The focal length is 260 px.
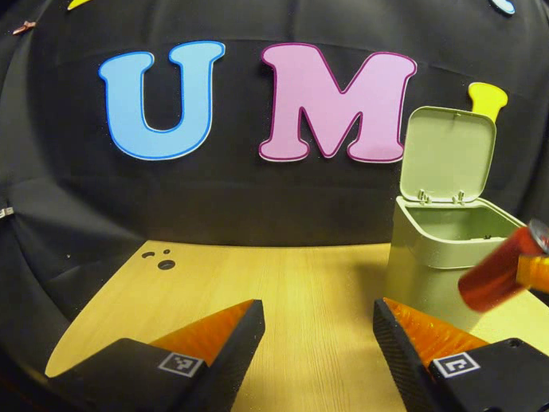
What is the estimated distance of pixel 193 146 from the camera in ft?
1.85

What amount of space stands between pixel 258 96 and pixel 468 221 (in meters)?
0.55

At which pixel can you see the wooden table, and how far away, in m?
[281,278], 0.629 m

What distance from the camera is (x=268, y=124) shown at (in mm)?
539

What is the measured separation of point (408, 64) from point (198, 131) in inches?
20.68

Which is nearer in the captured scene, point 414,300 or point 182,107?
point 414,300

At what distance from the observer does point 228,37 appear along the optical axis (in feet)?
1.42

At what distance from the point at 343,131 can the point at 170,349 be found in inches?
22.13

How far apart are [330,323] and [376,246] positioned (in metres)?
0.36

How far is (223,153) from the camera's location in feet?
1.91

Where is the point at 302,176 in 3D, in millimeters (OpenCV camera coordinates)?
(67, -81, 614)

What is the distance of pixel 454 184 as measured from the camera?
1.331ft

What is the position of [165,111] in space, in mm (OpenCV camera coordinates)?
(-260, -237, 514)

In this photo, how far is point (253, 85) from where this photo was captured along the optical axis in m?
0.49

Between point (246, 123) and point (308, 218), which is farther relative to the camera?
point (308, 218)

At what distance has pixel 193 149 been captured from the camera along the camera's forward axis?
57.0 centimetres

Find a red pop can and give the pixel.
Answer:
[498,272]

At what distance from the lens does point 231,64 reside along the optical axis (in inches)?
18.32

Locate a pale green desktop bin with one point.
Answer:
(433, 254)
